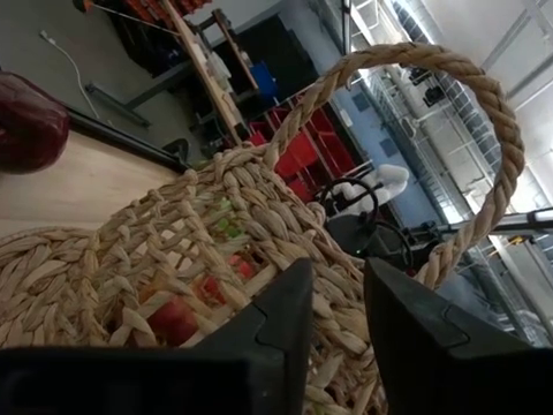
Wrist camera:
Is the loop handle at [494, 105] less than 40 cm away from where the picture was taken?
Yes

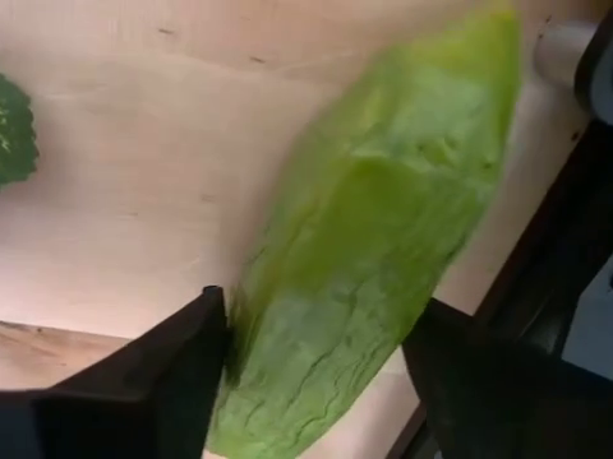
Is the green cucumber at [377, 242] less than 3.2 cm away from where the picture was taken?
No

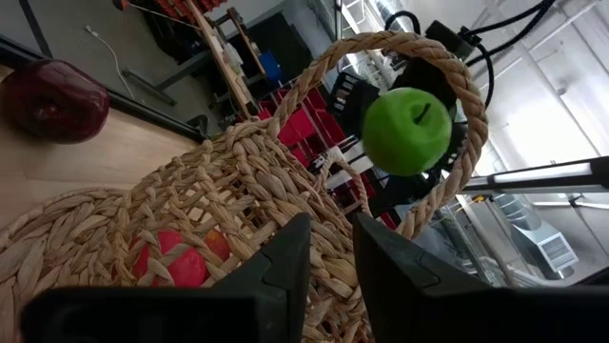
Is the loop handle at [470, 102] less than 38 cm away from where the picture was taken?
Yes

